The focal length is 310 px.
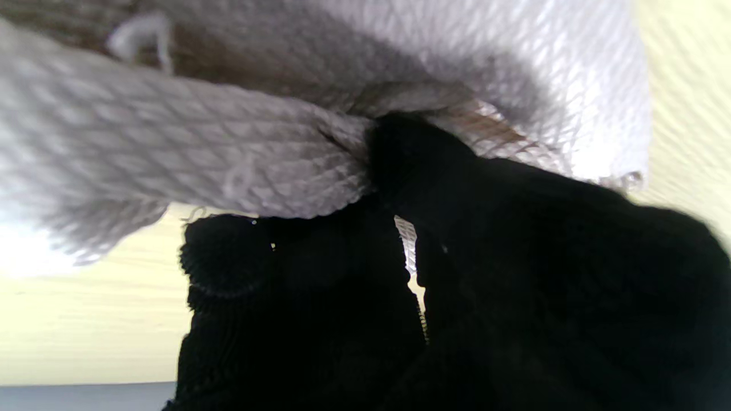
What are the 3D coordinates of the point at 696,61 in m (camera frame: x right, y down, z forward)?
(0.090, -0.039, 0.084)

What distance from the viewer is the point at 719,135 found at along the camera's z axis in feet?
0.362

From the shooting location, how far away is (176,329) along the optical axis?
220 mm

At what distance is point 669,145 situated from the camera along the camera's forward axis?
4.46 inches

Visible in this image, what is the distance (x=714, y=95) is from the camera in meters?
0.094

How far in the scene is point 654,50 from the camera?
8.0cm

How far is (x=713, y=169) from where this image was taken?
0.129m

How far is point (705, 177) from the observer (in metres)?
0.134

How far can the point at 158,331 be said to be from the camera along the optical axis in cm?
22.1

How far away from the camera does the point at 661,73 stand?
8.6cm
